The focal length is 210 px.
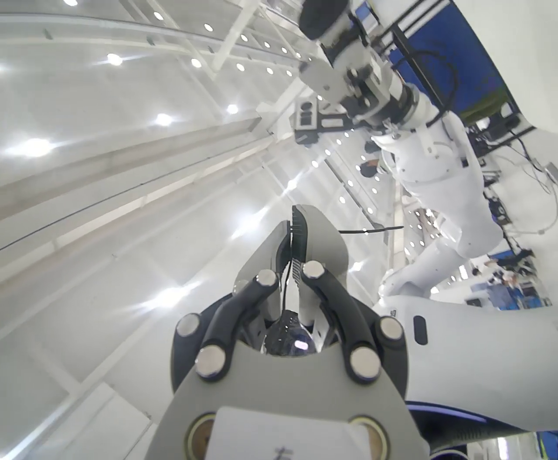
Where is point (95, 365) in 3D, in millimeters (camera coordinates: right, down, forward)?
(-2866, 2227, 2732)

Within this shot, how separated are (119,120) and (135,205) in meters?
1.400

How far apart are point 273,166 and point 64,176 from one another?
401.0cm

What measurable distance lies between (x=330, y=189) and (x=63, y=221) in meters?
5.829

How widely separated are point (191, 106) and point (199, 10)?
2240 millimetres

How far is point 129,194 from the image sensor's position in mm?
3369

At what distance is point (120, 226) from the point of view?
342.6 cm

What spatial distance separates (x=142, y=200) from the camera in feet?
11.657

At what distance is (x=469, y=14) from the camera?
1.458 feet

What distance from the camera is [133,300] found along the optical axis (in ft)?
10.649

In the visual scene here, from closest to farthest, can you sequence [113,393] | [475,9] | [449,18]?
1. [475,9]
2. [449,18]
3. [113,393]

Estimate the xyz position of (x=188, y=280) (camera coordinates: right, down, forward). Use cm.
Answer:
(-181.3, 118.6, 379.2)

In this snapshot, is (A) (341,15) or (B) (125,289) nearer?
(A) (341,15)

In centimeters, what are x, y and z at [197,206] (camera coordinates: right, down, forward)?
(-180.6, -23.7, 423.5)

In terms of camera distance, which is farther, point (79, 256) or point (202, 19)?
point (202, 19)

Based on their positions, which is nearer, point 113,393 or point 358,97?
point 358,97

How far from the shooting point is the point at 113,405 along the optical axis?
2703 millimetres

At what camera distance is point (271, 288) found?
8.1 cm

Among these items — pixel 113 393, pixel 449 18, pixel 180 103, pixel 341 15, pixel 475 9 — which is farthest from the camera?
pixel 180 103

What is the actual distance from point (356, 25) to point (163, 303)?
429.1cm

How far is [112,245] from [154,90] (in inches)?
111.27

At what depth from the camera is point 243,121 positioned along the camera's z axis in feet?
16.031

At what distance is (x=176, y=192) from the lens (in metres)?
4.118
